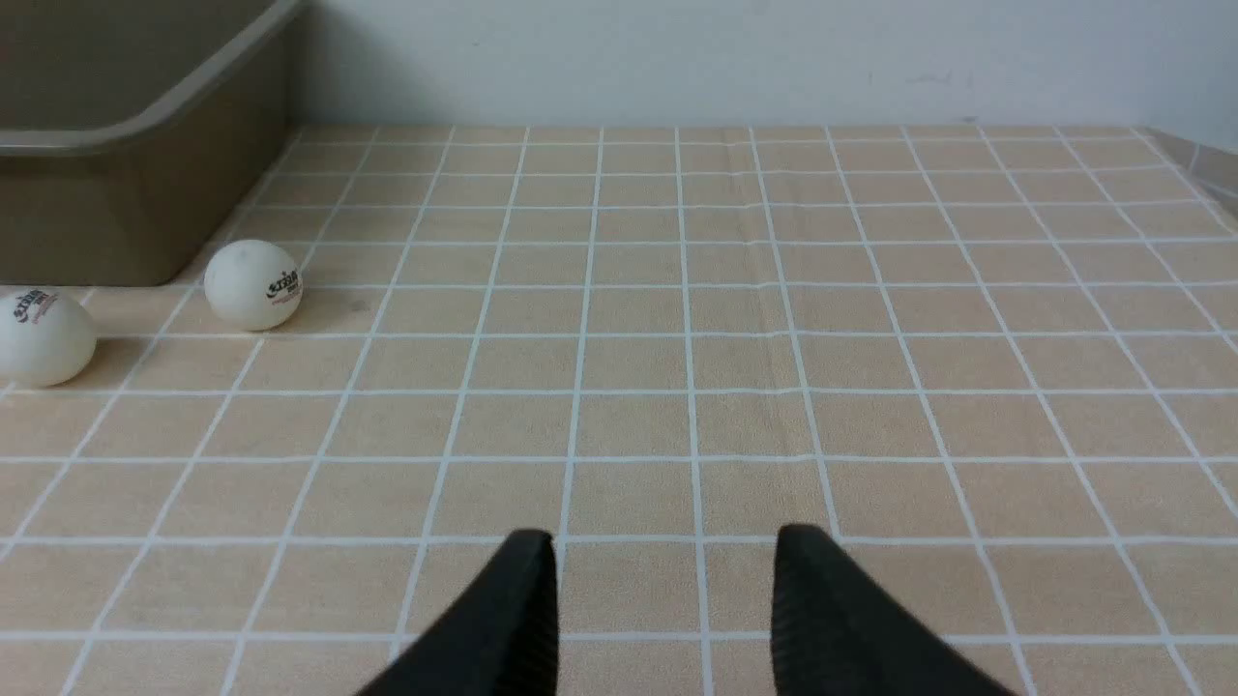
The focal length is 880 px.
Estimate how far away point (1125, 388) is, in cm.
36.0
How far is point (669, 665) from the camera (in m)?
0.259
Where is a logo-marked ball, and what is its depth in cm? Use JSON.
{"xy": [251, 281], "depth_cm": 37.1}
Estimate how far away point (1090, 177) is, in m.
0.504
